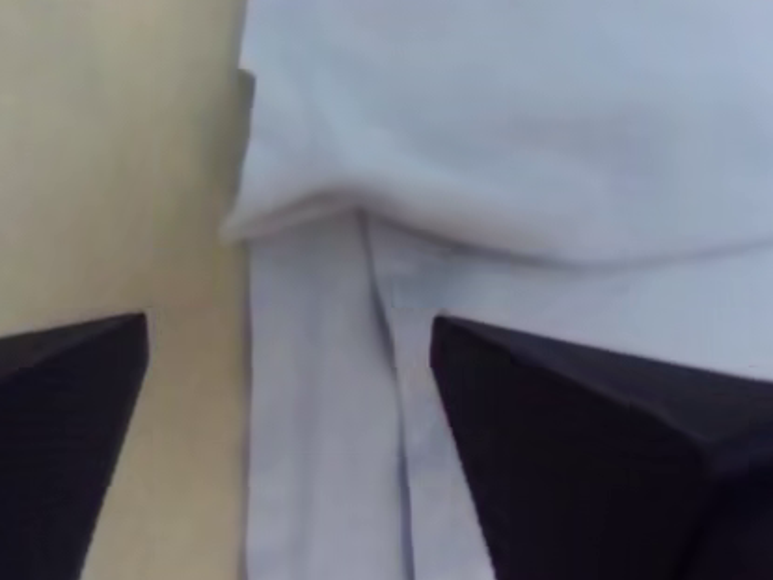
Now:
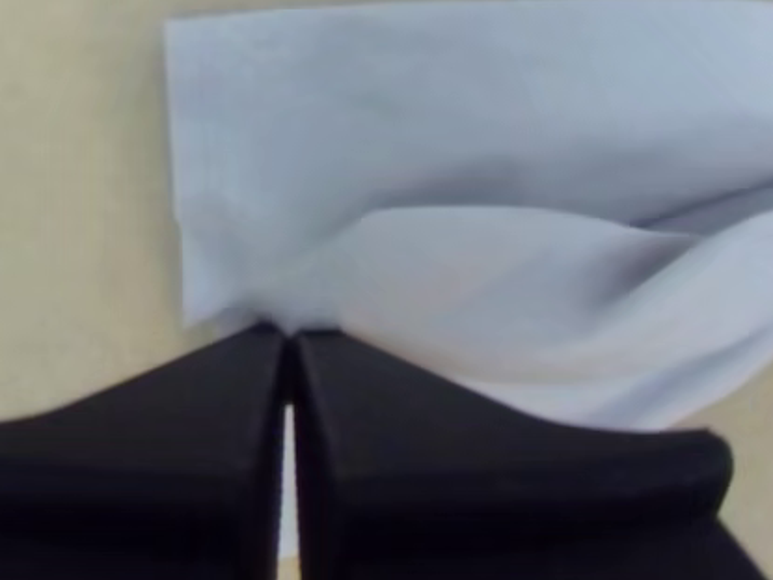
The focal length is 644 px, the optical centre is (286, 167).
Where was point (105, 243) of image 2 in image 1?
[126, 109]
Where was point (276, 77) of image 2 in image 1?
out of view
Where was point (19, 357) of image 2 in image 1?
out of view
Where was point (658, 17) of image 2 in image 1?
out of view
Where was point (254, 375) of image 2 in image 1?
on the gripper
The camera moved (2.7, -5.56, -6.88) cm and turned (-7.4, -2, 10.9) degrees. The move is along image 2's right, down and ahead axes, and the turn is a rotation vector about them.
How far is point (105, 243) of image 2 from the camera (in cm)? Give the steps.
Match in image 1: (126, 109)
Lens distortion: small
Corrected for the turn = (126, 109) rotated by (7.4, 2, -10.9) degrees = (131, 55)
Shift in y = 55 − 243 = -188 px
Pixels from centre = 55 − 167 = -112 px
Depth = (focal length × move down − pixels from centre × move ahead) ÷ shift = (644 × (-5.56) − (-112) × (-6.88)) ÷ (-188) = (-3580.64 − 770.56) ÷ (-188) = -4351.2 ÷ (-188) = 23.1 cm
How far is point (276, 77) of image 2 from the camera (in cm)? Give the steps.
Match in image 1: out of view, so can't triangulate
Estimated depth ≈ 23.7 cm
